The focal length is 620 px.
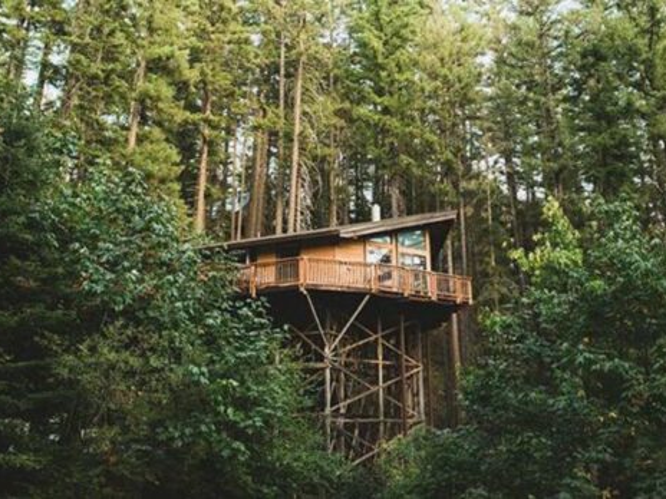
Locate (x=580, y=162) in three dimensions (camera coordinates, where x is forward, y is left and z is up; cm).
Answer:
(2046, -842, 296)

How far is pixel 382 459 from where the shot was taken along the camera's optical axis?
1463cm

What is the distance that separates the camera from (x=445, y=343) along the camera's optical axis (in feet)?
95.6

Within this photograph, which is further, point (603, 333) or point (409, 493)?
point (409, 493)

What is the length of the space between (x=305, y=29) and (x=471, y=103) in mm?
7318

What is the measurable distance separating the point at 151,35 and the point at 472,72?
481 inches

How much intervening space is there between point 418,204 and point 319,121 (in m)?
6.93

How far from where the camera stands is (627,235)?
309 inches

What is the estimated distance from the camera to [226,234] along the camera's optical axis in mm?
31026

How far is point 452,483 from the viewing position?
362 inches

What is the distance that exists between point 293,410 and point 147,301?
331 cm

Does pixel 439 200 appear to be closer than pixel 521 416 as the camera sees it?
No

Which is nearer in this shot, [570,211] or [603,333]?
[603,333]

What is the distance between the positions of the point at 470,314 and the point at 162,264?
19.4 metres

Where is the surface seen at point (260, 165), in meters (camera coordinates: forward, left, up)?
(26.22, 2.96, 3.49)

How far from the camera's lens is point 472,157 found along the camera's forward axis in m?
26.3

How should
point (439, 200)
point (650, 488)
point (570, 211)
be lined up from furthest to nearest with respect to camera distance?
1. point (439, 200)
2. point (570, 211)
3. point (650, 488)

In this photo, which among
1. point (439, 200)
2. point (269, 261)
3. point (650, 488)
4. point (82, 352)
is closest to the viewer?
point (650, 488)

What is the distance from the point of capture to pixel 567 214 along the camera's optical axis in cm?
2202

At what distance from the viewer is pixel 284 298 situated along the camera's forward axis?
1824cm

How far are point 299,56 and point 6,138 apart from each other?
14.8m

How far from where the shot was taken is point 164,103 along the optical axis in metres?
20.8

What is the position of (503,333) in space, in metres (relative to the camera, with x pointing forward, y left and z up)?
(9.88, -2.76, -1.36)
